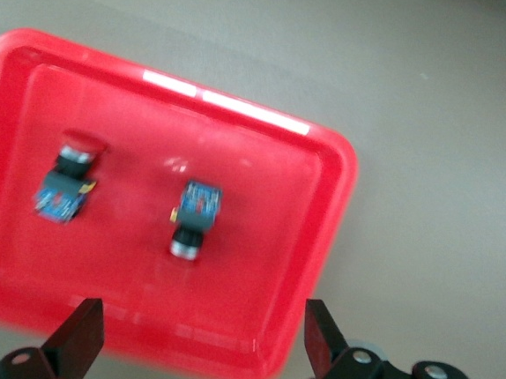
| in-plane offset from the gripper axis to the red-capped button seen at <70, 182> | Left by 12.4cm; up by 4.6cm |
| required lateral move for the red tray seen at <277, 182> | Right |
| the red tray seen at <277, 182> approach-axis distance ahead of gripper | 17.2cm |
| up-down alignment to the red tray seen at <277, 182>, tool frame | Up by 4.2cm |
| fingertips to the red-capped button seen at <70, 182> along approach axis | 13.1cm |
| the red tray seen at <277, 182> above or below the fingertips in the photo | Above |
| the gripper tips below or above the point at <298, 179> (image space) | Below |
